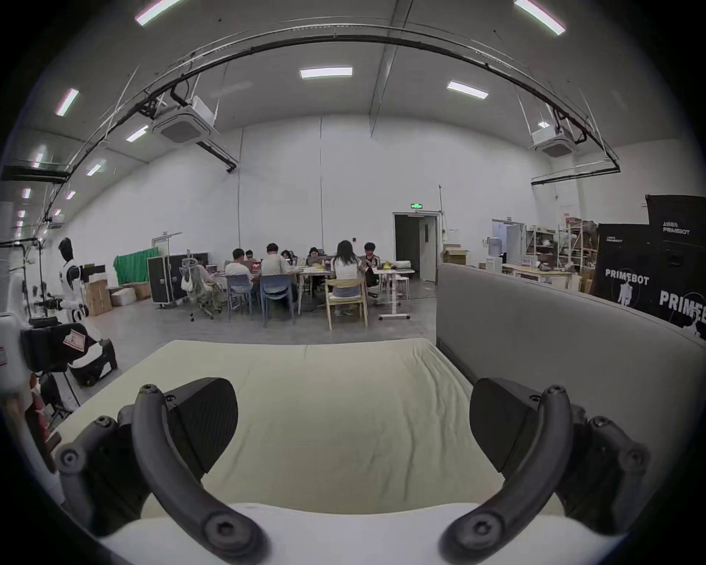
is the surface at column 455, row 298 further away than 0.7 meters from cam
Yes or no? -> Yes.
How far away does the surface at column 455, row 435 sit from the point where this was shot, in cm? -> 53.3 centimeters.
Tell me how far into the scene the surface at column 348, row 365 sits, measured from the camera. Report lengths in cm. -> 107.9 centimeters.
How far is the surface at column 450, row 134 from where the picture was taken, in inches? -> 216.9 inches.
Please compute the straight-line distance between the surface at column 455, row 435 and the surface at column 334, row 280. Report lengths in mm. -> 2402 millimeters.
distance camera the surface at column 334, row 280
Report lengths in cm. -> 279.3 centimeters.
